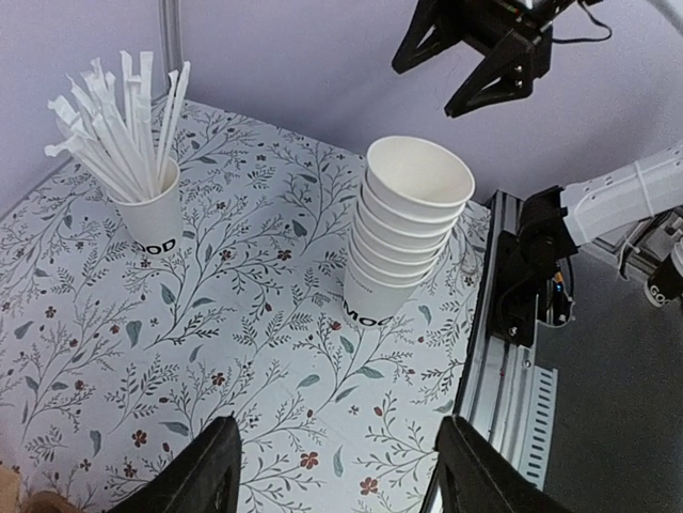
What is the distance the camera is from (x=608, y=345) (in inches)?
17.24

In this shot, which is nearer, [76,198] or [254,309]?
[254,309]

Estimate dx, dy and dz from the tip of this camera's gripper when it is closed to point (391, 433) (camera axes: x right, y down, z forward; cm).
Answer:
(5.3, 13.3, 24.2)

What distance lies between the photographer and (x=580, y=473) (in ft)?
1.025

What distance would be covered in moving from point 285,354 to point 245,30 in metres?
0.582

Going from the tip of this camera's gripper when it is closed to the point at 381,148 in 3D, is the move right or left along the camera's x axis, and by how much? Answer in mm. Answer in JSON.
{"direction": "right", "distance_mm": 34}

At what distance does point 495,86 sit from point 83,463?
50.5 centimetres

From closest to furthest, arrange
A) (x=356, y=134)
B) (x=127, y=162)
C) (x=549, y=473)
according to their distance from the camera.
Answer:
(x=127, y=162)
(x=549, y=473)
(x=356, y=134)

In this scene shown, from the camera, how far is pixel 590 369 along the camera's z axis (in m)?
0.408

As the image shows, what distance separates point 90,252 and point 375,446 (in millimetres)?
425

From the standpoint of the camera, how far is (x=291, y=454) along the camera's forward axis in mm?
309

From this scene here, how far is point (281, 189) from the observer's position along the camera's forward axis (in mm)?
539

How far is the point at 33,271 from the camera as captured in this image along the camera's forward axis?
37.3 centimetres

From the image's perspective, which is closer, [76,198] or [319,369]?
[319,369]

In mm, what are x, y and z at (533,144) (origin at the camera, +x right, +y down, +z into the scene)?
(336, -183, 549)

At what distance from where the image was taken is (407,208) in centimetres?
25.2

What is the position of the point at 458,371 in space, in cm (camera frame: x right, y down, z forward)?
(13.9, 13.9, 39.1)

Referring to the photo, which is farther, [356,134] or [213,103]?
[213,103]

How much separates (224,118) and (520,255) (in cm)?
57.0

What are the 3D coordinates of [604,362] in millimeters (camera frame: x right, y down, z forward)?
(391, 164, 418)

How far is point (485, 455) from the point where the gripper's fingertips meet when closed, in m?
0.041

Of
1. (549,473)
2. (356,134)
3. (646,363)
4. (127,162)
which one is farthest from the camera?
(356,134)

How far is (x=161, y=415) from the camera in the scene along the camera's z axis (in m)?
0.308

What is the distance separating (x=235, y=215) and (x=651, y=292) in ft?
2.461

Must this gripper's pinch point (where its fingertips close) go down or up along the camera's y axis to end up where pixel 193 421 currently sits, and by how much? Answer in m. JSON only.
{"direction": "down", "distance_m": 0.115}

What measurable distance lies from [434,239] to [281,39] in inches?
20.34

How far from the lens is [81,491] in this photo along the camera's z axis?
0.777ft
